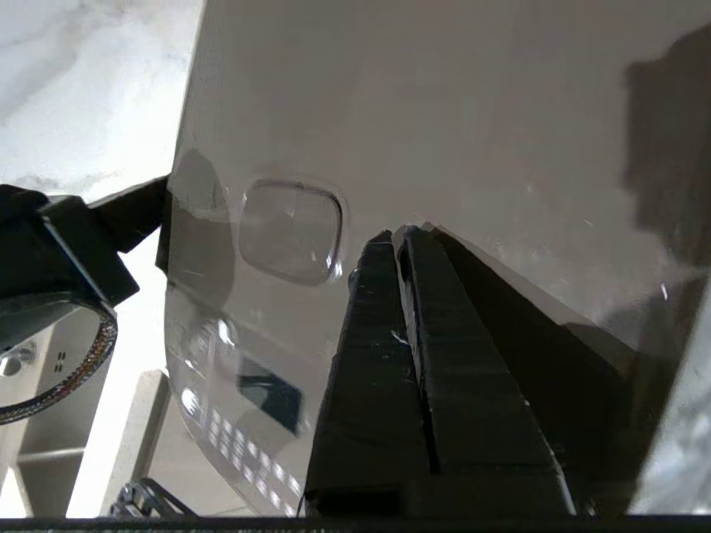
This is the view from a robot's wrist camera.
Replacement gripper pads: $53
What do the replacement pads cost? $53
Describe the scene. Two black gripper fingers reach up over a shiny, grey-brown surface with a raised rounded-square shape on it. Another black mechanical part with a braided cable comes in from the left. White marble-patterned surfaces show around the edges, and dark shadows fall on the right.
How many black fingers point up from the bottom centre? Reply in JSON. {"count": 2}
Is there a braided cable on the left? Yes, a braided cable curves along the left side.
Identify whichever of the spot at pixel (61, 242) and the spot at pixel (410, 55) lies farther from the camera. the spot at pixel (61, 242)
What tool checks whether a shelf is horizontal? A spirit level
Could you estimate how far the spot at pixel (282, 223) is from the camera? 8.1 inches
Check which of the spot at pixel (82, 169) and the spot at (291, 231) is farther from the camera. the spot at pixel (82, 169)
